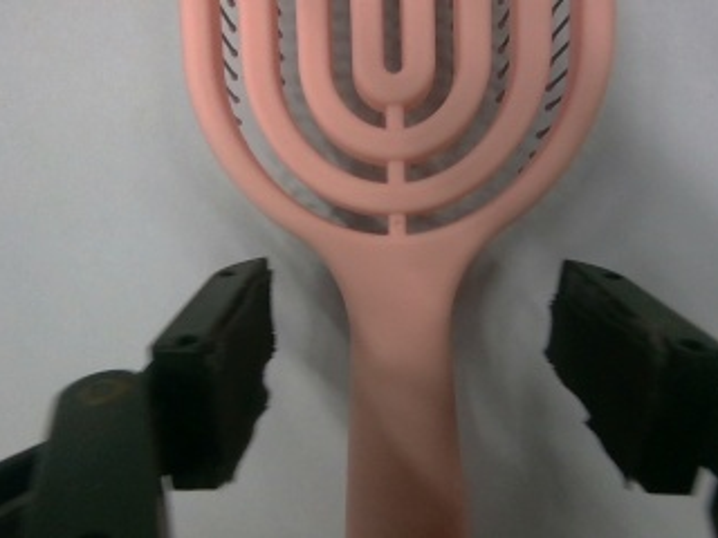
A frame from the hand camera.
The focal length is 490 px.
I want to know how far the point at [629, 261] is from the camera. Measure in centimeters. 11.5 cm
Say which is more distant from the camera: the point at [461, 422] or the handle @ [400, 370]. The point at [461, 422]
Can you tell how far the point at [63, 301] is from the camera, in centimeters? 12.2 cm
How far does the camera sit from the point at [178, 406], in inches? 2.6 in
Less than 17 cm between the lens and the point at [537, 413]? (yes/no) Yes
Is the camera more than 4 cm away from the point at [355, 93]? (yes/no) Yes
